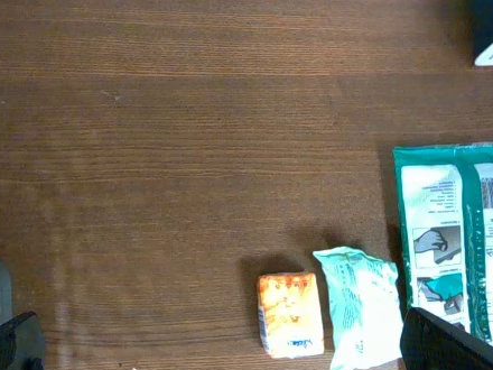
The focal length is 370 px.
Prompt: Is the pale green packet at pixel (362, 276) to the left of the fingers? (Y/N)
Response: N

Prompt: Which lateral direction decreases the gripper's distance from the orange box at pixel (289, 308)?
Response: right

